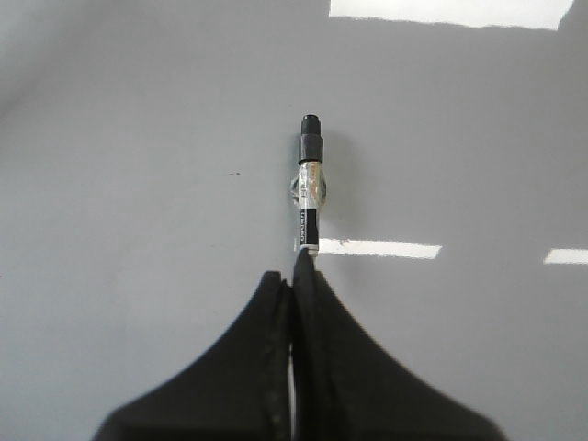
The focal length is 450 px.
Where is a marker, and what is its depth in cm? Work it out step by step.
Location: (309, 188)
Edge pixels: (293, 186), (325, 186)
Apparent span = 325 − 293 = 32 px
Physical span ≈ 2.7 cm
Depth = focal length × physical span / apparent span = 450 × 2.7 / 32 = 38.0 cm
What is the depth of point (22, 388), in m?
0.336
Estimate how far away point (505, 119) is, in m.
0.405
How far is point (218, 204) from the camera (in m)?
0.371
